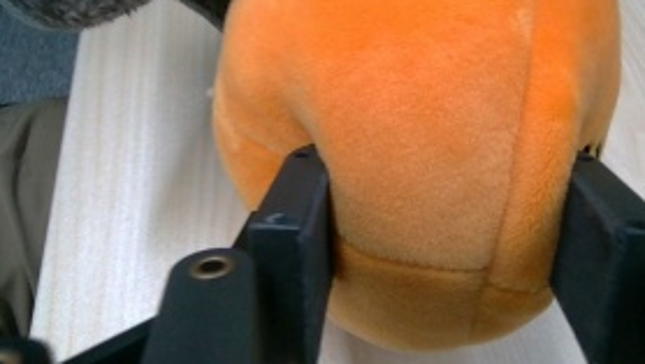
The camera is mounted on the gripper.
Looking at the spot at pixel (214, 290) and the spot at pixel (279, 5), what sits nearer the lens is the spot at pixel (214, 290).
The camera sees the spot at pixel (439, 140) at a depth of 7.8 centimetres.
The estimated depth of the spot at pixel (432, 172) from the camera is 7.9 centimetres.
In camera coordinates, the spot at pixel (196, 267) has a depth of 7.0 centimetres.
